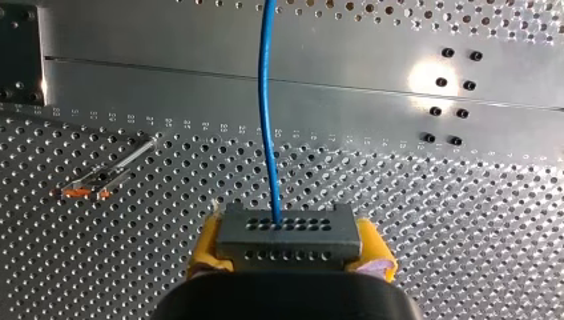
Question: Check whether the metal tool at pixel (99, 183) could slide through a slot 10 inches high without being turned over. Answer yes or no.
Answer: Yes

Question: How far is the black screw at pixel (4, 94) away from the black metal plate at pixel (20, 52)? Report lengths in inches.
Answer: 1.9

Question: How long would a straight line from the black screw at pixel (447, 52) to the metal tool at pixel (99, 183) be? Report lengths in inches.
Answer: 13.8

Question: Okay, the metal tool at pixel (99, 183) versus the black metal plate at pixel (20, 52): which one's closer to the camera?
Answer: metal tool

